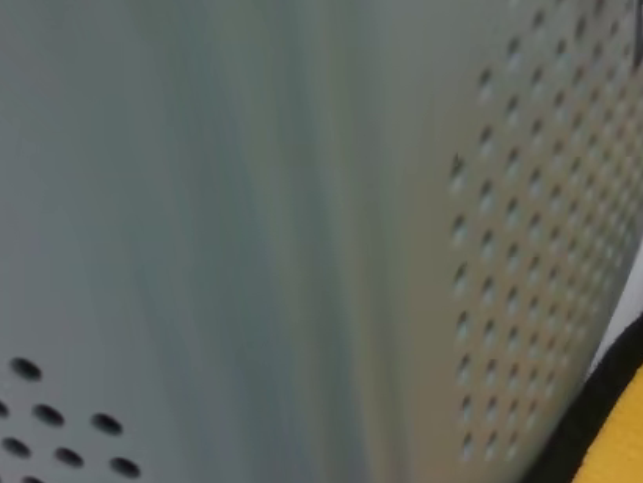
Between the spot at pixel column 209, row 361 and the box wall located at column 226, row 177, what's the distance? About 28 mm apart.
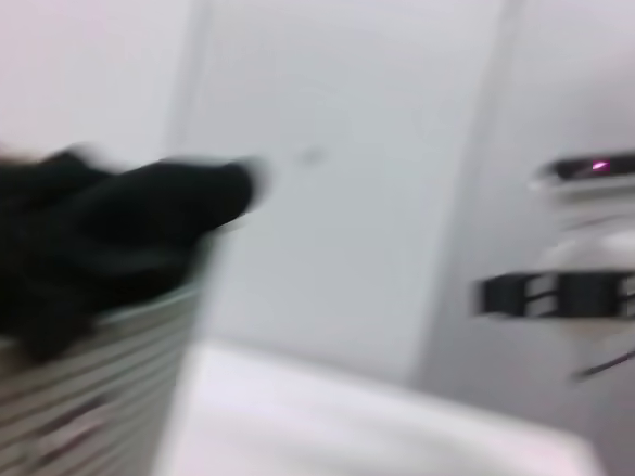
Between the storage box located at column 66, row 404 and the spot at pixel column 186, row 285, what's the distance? About 106 mm apart.
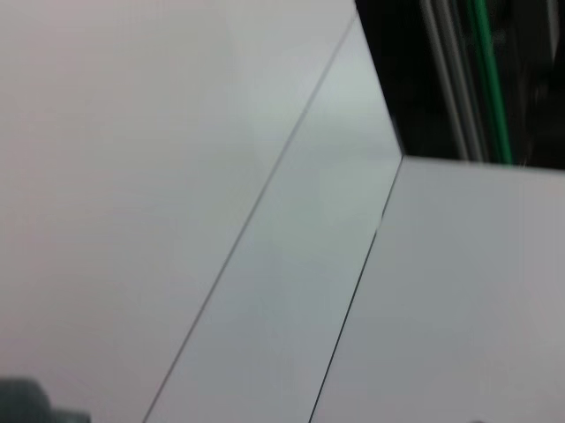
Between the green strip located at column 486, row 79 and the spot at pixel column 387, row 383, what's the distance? About 2310 mm apart.
